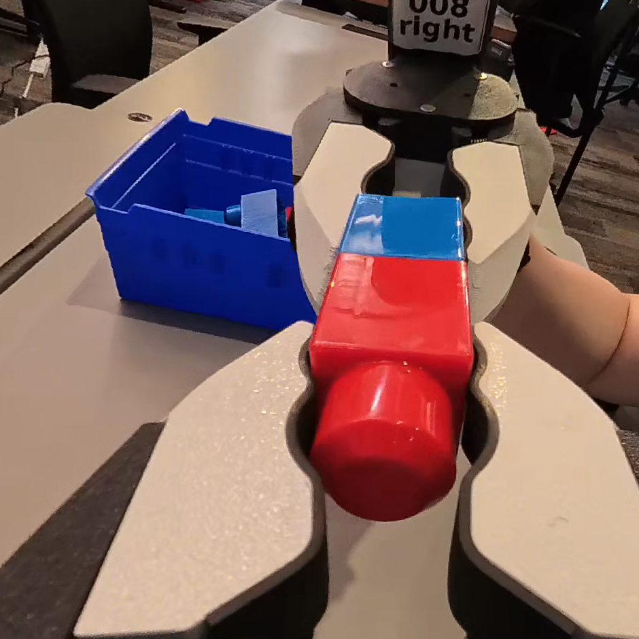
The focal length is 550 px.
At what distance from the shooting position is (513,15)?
191.0cm

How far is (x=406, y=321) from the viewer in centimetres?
10.8

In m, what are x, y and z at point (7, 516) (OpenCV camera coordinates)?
(-0.178, 0.118, 0.342)

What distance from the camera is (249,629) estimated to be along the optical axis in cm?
6.5

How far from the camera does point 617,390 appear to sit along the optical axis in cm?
45.5

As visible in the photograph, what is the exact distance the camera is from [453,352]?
0.101m

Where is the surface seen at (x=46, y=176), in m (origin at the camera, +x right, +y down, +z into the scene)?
(-0.290, -0.152, 0.667)

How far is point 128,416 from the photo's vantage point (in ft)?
1.352

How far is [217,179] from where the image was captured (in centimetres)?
63.7

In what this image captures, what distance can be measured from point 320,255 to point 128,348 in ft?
1.112

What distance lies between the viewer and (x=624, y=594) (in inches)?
2.35

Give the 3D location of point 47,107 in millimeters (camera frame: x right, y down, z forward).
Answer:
(-347, -273, 808)

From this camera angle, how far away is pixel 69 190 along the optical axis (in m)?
0.648
